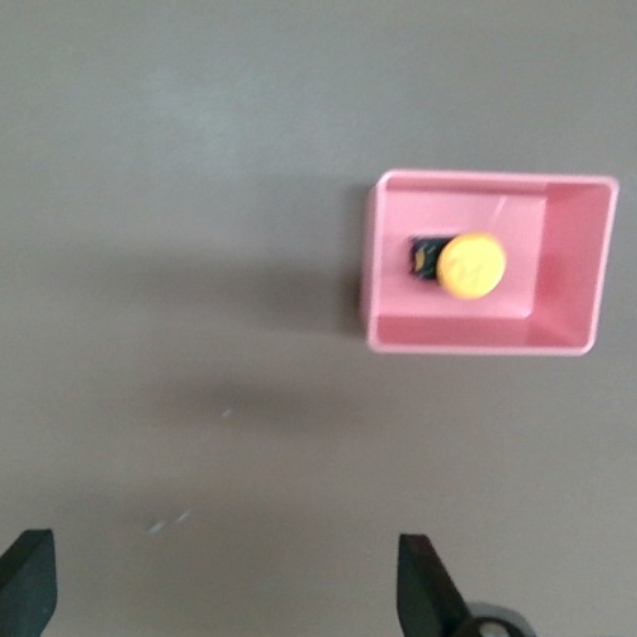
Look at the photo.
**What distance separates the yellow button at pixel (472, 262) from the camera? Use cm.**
approx. 34.2 centimetres

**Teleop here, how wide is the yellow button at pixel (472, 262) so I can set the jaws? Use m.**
approx. 0.041 metres

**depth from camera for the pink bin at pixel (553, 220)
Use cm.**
approx. 40.6 centimetres

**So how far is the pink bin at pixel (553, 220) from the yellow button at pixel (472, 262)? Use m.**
approx. 0.109 metres

